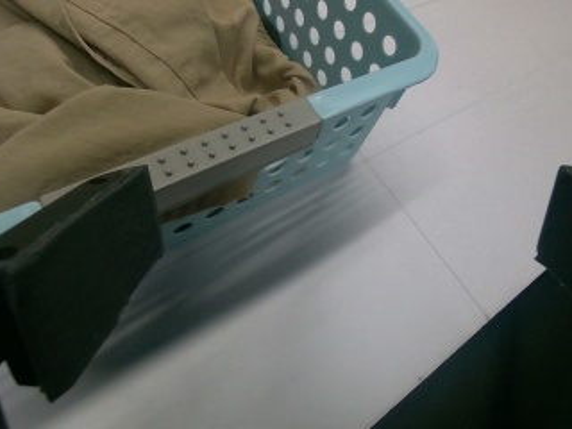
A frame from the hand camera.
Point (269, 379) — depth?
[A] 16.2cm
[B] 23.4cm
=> [A]
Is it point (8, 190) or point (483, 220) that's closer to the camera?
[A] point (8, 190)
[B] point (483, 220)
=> [A]
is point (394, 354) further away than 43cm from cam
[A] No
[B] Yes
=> [A]
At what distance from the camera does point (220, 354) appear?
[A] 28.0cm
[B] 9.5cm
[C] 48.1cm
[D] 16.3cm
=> [D]
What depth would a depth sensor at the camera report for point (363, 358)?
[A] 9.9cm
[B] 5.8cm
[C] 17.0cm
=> [C]
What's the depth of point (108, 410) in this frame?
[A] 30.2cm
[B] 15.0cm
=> [B]
